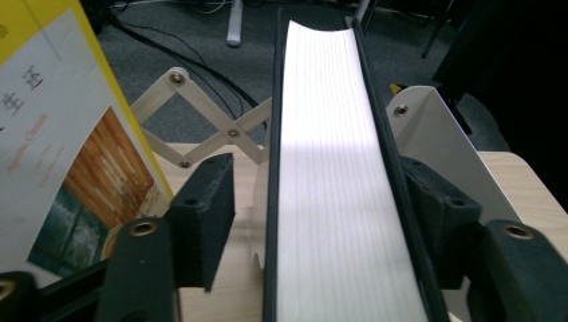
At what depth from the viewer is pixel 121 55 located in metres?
1.309

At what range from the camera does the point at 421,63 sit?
1.789 meters

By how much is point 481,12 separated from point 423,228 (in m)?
1.493

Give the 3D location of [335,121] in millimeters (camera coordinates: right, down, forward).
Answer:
(20, -15, 111)

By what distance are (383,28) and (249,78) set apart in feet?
3.753

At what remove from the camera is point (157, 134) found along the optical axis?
3.569 ft

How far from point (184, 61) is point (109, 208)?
4.497ft

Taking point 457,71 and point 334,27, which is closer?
point 457,71

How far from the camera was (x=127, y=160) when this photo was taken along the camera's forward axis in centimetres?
16.8

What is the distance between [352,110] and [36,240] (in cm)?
13.1

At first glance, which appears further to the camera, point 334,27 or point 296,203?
point 334,27

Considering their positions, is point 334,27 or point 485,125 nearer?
point 485,125

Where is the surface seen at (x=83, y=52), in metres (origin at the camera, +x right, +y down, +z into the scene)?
(-0.087, -0.047, 0.126)

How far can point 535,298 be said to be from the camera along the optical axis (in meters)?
0.049

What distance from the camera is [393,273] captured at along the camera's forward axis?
75mm

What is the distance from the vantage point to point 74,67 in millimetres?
122

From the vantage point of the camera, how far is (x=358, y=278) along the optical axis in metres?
0.075

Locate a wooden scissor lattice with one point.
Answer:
(208,108)
